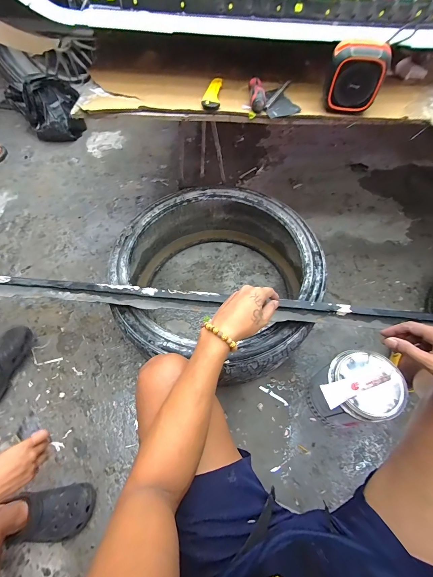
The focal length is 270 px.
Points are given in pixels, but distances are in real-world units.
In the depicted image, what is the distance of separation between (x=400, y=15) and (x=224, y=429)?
2.823 ft

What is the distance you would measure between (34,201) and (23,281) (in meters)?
0.706

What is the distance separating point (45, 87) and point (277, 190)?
1246 millimetres

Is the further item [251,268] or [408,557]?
[251,268]

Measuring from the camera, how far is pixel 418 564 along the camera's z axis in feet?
1.151

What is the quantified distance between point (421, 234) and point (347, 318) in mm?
779

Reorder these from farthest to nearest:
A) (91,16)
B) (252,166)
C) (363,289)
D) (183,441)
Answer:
(252,166)
(363,289)
(91,16)
(183,441)

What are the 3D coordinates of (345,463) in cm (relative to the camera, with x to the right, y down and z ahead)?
(35.1, 47.6, 72.2)

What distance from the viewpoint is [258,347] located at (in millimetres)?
617

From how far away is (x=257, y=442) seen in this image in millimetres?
746

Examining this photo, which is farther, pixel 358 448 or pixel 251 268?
pixel 251 268

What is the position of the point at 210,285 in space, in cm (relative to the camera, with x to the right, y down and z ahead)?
(-2.2, -1.1, 99.1)

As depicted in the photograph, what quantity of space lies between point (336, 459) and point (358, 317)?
16.07 inches

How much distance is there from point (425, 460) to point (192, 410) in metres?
0.349

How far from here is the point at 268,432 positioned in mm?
758

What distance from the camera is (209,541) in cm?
37.3

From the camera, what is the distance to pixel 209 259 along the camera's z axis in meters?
1.049

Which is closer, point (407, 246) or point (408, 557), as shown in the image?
point (408, 557)

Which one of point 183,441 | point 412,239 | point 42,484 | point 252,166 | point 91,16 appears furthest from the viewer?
point 252,166

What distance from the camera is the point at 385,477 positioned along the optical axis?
0.415 meters

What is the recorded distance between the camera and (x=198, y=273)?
3.337 feet

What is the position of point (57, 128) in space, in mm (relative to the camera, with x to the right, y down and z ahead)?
(-822, -825, 1371)

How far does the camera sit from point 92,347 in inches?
34.62
